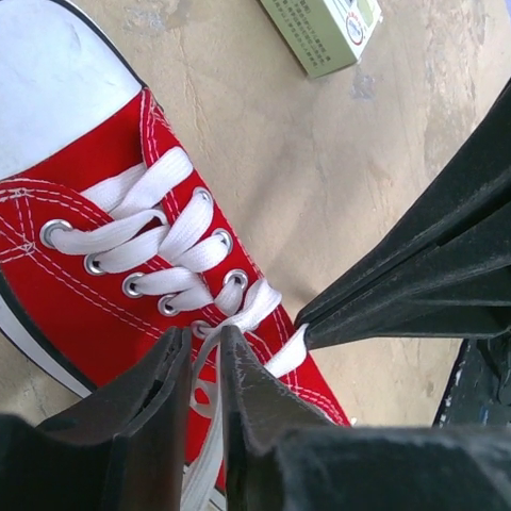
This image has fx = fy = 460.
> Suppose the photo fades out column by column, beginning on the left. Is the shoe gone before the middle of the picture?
yes
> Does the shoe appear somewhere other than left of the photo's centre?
no
